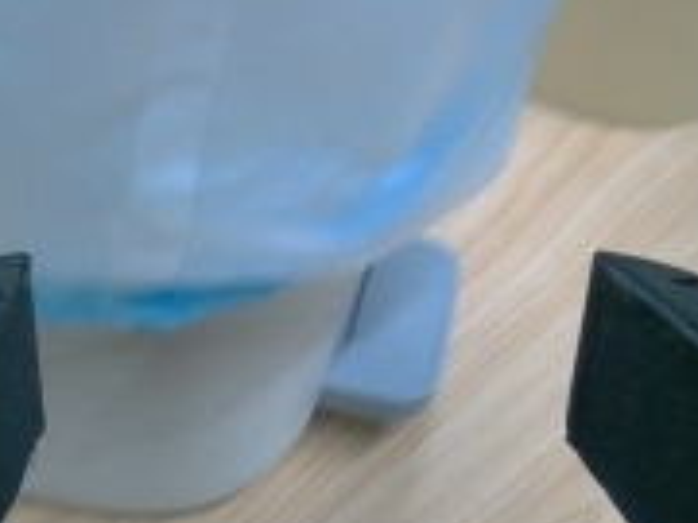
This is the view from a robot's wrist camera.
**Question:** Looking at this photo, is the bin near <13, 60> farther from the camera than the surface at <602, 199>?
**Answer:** no

